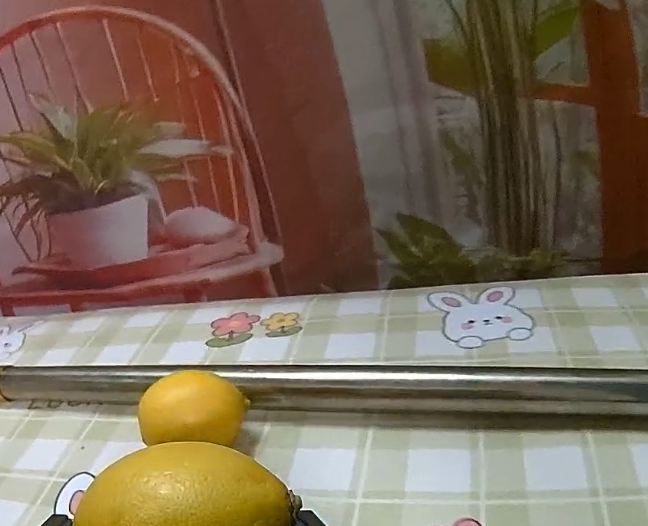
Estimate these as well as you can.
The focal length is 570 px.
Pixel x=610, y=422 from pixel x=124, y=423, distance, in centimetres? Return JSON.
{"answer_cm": 34.6}
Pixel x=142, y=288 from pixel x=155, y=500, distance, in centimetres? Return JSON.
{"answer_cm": 71.9}
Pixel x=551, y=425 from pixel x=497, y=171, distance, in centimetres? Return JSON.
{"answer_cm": 41.9}
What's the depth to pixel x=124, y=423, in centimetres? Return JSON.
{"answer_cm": 40.0}
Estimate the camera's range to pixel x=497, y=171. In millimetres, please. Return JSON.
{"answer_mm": 688}
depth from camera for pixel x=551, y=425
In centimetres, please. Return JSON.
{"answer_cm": 33.3}
